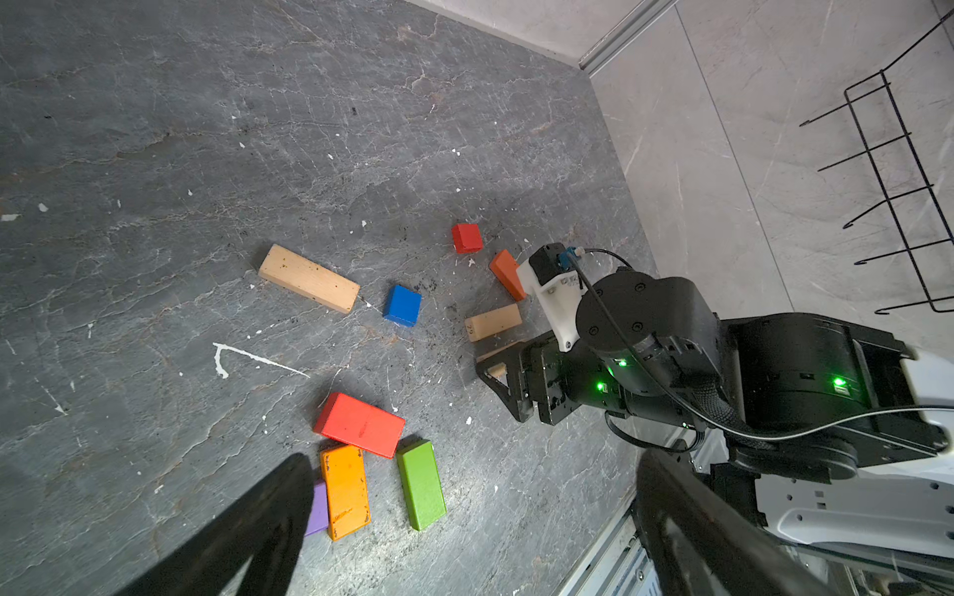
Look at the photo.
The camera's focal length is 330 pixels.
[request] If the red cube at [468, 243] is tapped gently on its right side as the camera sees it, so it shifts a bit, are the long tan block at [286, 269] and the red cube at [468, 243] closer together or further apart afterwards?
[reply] Closer together
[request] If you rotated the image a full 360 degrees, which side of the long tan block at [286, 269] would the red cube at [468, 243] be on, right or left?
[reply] Right
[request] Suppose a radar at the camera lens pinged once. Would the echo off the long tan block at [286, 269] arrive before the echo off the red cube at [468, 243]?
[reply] Yes
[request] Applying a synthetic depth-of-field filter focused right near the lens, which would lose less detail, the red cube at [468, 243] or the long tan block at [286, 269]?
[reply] The long tan block
